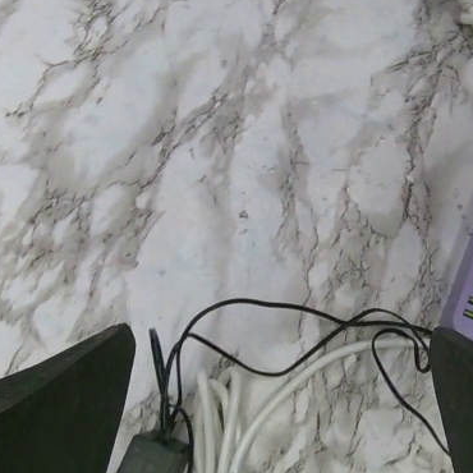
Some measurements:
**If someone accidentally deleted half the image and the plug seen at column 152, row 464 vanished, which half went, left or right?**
Left.

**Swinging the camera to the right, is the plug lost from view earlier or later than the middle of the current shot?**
Earlier.

